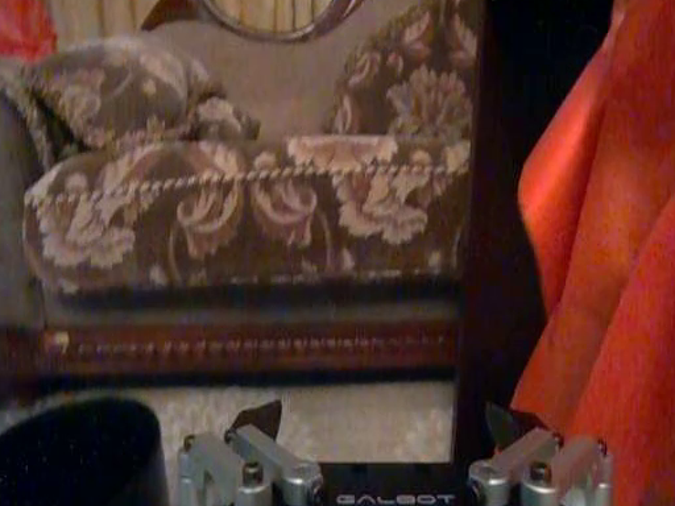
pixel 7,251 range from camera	97 centimeters
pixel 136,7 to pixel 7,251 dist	167 centimeters
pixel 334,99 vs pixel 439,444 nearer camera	Pixel 439,444
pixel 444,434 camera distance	95 centimeters
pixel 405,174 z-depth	89 centimeters
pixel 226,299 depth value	102 centimeters
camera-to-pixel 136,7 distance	230 centimeters
